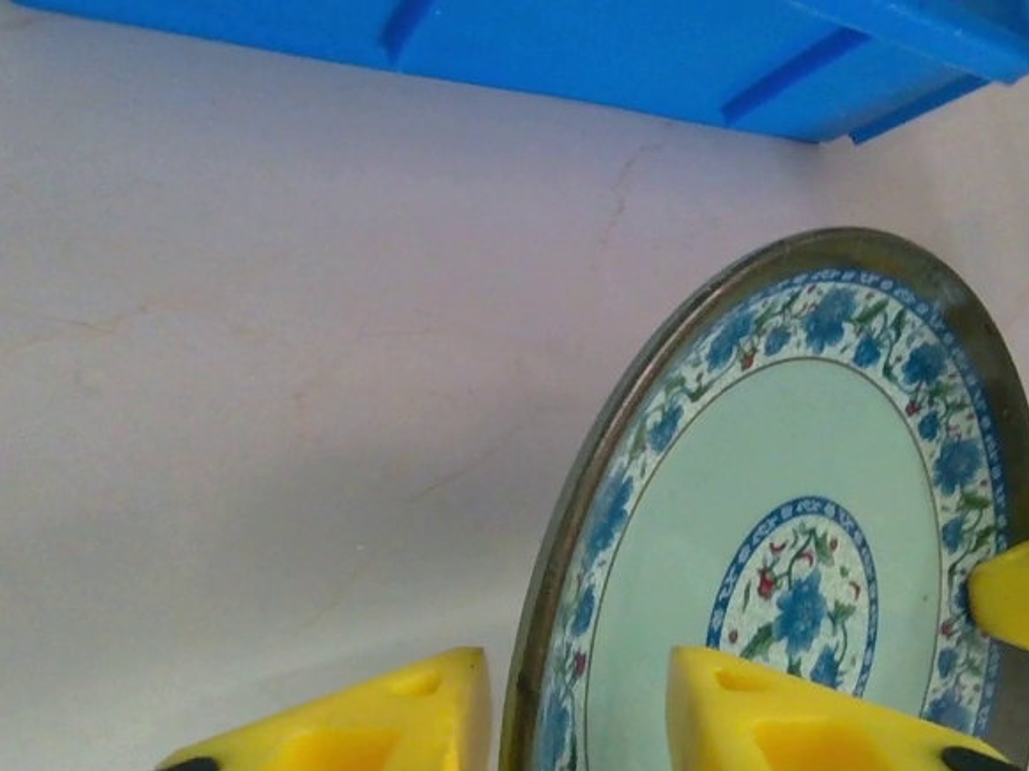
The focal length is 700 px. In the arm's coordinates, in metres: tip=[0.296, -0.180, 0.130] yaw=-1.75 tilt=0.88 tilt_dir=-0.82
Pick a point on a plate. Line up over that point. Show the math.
Plate: pixel (796, 513)
Spot straight below the gripper: (569, 680)
Offset right in the picture ≈ 0.056 m
Offset up in the picture ≈ 0.025 m
Picture right, in the arm's axes = (cos(yaw), sin(yaw)) = (cos(-1.75), sin(-1.75)) = (-0.178, -0.984)
Picture up, in the arm's axes = (-sin(yaw), cos(yaw)) = (0.984, -0.178)
Move = offset right × picture right + offset up × picture up = 0.056 × (-0.178, -0.984) + 0.025 × (0.984, -0.178) = (0.015, -0.060) m
Goal = tip + move = (0.296, -0.180) + (0.015, -0.060) = (0.311, -0.240) m
Distance to move = √(0.015² + (-0.060)²) = 0.062 m
Lined up before moving (within 0.02 m)? 0.062 ≥ 0.02, so no
